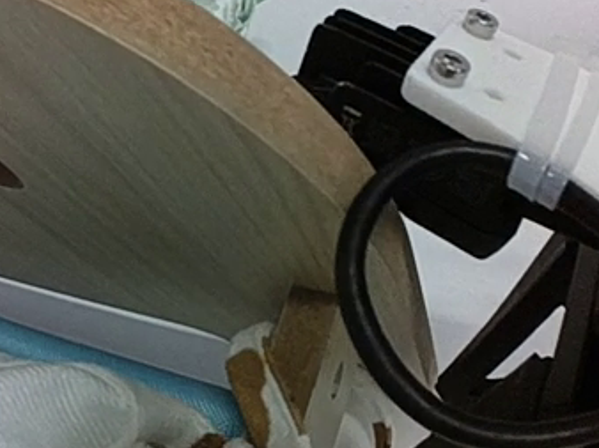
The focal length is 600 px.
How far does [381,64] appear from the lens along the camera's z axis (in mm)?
104

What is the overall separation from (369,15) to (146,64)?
330 millimetres

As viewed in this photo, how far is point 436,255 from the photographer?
27.1cm

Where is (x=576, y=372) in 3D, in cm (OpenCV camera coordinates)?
(5.3, 2.7, 10.4)

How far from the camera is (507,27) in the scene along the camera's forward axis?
33.8 cm

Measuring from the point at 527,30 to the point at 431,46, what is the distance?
0.270 meters

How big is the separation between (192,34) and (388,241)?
0.048m

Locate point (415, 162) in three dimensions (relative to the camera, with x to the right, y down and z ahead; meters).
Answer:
(0.017, -0.009, 0.089)

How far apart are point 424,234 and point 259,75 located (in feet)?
0.693

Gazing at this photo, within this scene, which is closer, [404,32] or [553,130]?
[553,130]

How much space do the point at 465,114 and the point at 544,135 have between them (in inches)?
0.52

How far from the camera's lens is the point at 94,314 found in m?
0.291

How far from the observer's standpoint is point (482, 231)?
10.7 centimetres

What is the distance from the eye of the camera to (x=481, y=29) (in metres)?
0.107

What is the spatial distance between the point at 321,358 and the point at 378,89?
5.1cm

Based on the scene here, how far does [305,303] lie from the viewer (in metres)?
0.120

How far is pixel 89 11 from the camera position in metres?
0.066

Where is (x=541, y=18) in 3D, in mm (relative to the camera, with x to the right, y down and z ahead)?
(150, -125, 336)

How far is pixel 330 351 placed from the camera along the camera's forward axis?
0.115 metres
